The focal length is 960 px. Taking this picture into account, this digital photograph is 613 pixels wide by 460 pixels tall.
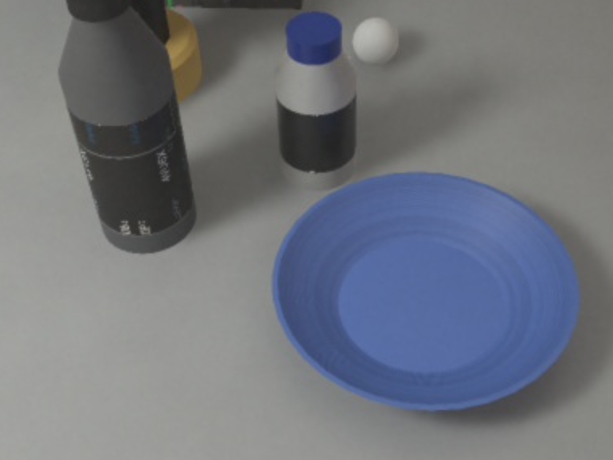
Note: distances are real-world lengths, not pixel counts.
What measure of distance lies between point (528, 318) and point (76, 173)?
283 mm

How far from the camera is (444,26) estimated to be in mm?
673

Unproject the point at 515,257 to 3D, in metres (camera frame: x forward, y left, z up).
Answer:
(0.517, -0.112, -0.015)

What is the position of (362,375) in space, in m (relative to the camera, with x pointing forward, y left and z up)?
(0.467, -0.027, -0.070)

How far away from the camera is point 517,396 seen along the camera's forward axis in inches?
18.61

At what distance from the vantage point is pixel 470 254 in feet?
1.735

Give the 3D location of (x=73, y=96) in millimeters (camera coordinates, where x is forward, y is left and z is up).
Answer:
(464, 113, 65)

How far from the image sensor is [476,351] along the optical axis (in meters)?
0.486

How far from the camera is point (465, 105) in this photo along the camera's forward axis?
0.617 m

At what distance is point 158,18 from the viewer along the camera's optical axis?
596mm

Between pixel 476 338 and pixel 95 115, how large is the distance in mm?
220

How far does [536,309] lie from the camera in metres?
0.492

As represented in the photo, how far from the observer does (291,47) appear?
1.674 feet

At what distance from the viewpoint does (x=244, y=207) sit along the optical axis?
56.4 centimetres
